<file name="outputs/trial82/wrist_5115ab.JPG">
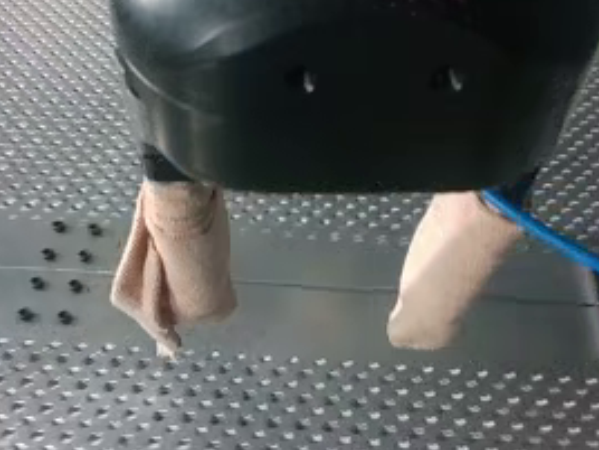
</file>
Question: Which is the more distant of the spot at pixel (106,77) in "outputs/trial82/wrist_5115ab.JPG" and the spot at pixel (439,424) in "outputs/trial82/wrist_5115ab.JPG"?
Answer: The spot at pixel (106,77) in "outputs/trial82/wrist_5115ab.JPG".

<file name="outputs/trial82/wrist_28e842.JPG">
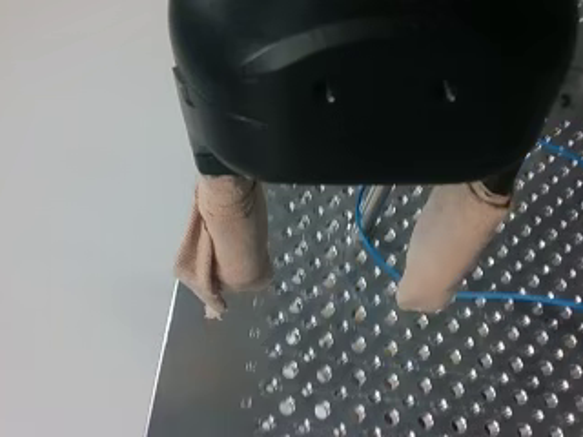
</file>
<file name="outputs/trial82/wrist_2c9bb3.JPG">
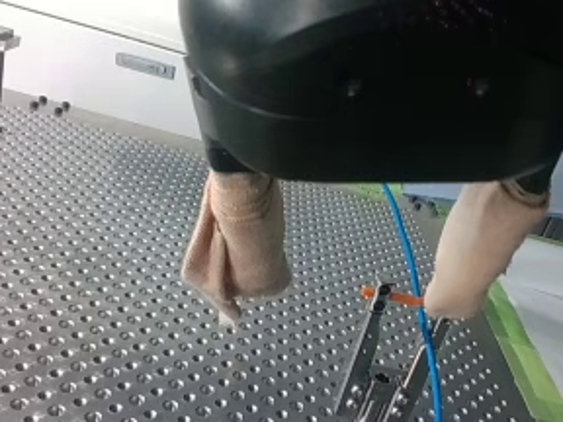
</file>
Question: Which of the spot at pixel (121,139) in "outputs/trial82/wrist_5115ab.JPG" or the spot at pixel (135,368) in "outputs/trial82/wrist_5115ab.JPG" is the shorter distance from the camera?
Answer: The spot at pixel (135,368) in "outputs/trial82/wrist_5115ab.JPG".

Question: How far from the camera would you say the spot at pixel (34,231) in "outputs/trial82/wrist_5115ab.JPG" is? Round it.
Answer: 58 centimeters.

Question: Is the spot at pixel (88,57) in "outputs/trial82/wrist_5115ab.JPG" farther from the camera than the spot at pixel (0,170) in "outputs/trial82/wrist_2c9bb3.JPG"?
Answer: Yes.

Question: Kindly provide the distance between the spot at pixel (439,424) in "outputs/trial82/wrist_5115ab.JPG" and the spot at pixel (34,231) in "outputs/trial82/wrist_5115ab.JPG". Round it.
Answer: 36 centimeters.

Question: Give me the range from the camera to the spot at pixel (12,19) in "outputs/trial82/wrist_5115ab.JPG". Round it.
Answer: 78 centimeters.

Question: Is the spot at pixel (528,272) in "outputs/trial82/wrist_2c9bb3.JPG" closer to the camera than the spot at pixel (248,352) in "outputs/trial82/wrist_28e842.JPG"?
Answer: No.

